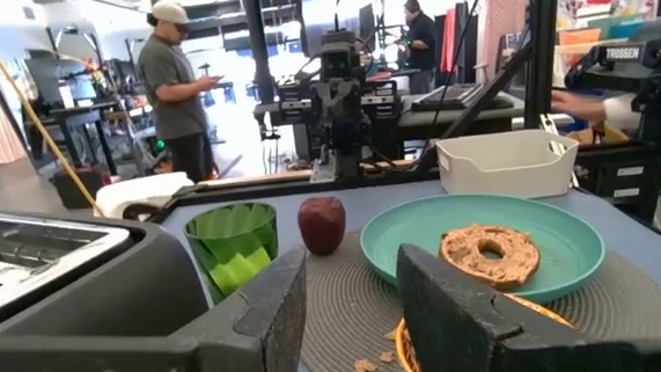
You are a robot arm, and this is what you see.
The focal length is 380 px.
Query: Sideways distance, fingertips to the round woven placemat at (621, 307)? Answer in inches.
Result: Right by 9.7 inches
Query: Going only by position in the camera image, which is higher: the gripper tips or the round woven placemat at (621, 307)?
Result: The gripper tips
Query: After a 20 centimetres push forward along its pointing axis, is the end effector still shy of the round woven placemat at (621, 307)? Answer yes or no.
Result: No
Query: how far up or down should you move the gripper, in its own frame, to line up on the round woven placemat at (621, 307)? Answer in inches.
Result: Down by 5.5 inches
